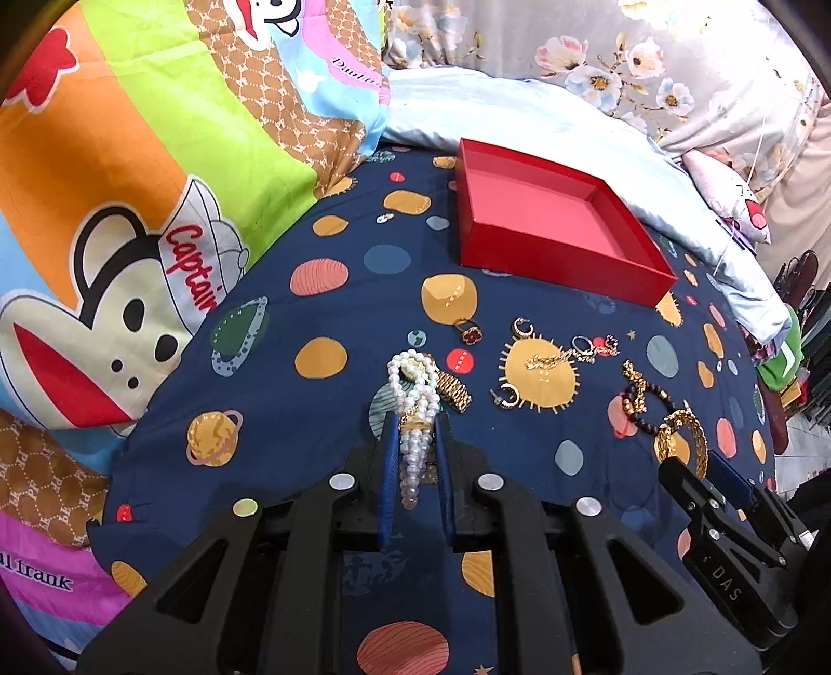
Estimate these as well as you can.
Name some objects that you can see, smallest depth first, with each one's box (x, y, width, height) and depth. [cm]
gold ring: [399, 415, 34, 17], 11.8 cm
gold hoop earring: [489, 383, 31, 27], 20.5 cm
dark beaded bracelet: [622, 363, 55, 73], 22.3 cm
red box: [456, 139, 221, 168], 35.7 cm
light blue blanket: [385, 66, 405, 278], 49.0 cm

